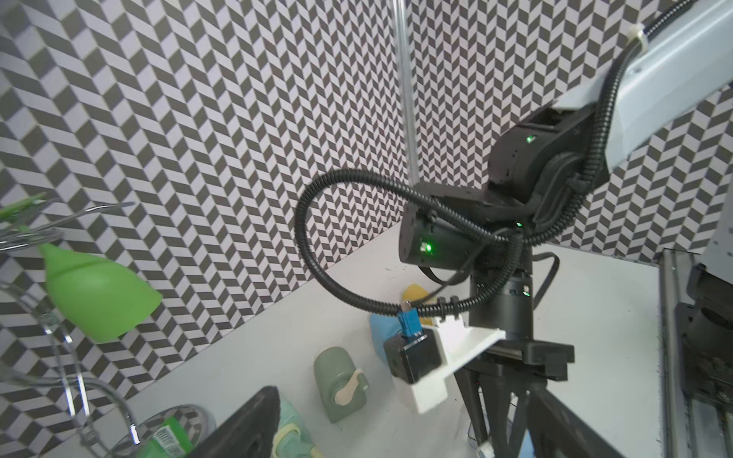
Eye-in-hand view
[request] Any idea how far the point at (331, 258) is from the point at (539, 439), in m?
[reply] 0.725 m
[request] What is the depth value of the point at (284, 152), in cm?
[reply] 59.2 cm
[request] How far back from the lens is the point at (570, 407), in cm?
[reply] 35.3 cm
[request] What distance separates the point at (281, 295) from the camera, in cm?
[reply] 66.5 cm
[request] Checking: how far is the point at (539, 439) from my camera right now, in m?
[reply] 0.080 m
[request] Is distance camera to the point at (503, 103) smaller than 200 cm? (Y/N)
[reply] Y
